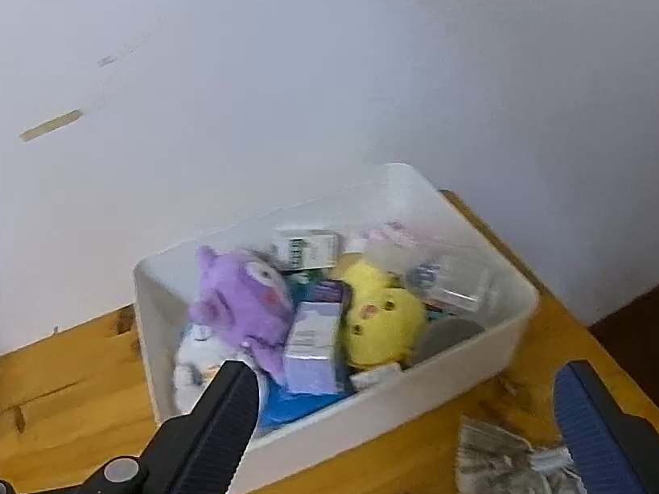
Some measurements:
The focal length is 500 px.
Q1. After rotating the frame by 180°, which direction from the purple plush at (245,302), right or left, would you look to find the yellow plush at (384,317)?
A1. left

Q2. If I tell you to grab whichever is farther right in the image, which do you take, the purple plush at (245,302) or the yellow plush at (384,317)?
A2. the yellow plush

